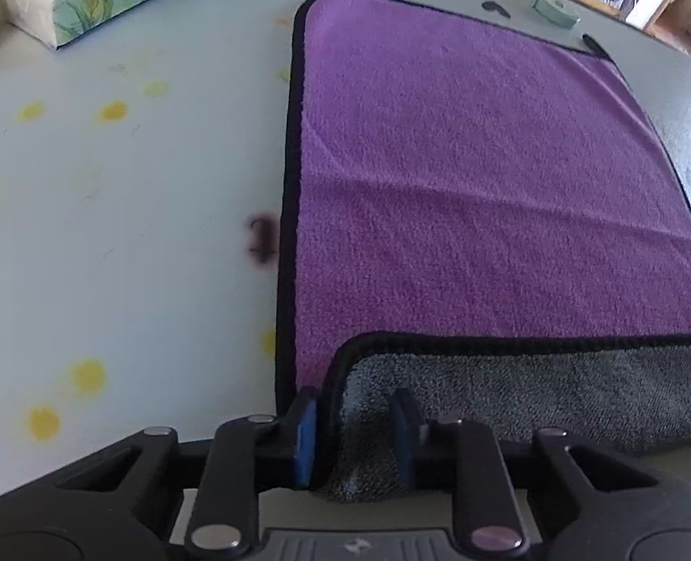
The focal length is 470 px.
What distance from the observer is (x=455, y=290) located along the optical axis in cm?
20.3

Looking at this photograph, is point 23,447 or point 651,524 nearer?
point 651,524

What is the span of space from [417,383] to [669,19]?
314.7 cm

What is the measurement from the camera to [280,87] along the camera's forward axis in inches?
9.64

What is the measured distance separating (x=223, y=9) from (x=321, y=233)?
188mm

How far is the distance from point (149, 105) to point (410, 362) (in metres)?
0.182

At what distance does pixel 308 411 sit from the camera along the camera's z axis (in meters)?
0.118

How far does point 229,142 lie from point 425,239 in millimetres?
105

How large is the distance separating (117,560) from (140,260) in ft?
0.489

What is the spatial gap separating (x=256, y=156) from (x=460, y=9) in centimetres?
24.2

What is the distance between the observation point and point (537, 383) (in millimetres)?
181

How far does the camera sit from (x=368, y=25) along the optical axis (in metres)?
0.283

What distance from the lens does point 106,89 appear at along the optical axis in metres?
0.220

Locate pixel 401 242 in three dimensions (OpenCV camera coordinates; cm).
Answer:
(2.5, -1.7, 20.8)

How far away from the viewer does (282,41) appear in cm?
26.4

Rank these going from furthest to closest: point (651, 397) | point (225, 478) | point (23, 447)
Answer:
1. point (651, 397)
2. point (23, 447)
3. point (225, 478)

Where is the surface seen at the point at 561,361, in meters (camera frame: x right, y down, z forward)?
(0.095, 0.035, 0.191)

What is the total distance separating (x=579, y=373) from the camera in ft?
0.619

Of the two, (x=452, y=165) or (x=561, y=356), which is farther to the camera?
(x=452, y=165)

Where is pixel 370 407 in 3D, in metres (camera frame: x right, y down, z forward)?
(0.008, 0.043, 0.157)

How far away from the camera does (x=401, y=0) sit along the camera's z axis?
12.18 inches

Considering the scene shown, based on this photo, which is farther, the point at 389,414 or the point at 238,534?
the point at 389,414

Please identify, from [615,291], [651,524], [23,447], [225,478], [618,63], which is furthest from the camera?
[618,63]
